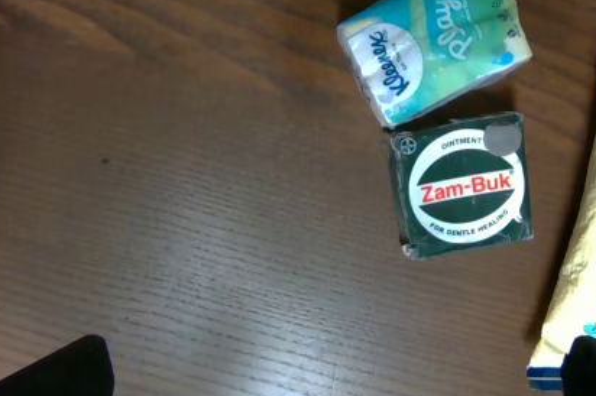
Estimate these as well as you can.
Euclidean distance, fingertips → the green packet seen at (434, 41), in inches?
About 6.1 in.
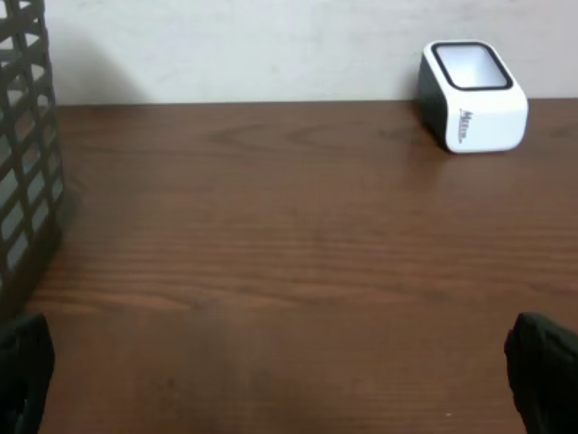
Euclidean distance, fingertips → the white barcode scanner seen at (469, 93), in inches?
About 17.7 in.
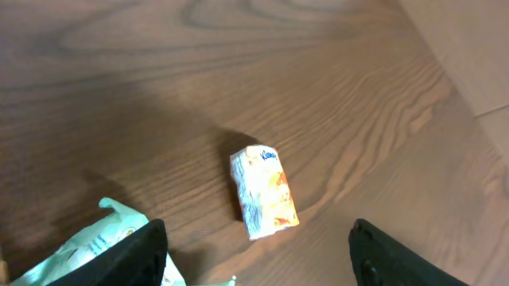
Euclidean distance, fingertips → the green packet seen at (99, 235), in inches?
About 4.3 in.
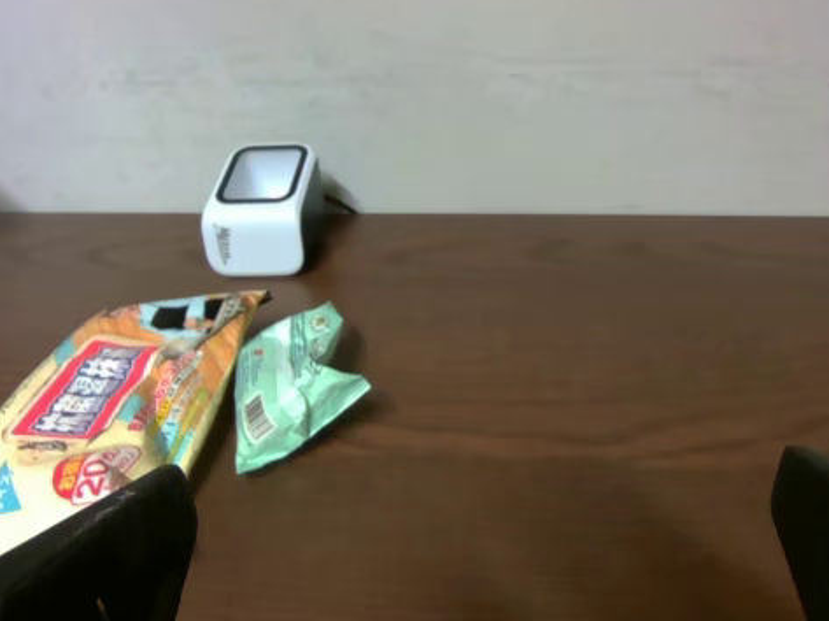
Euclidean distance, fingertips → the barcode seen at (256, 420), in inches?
About 9.8 in.
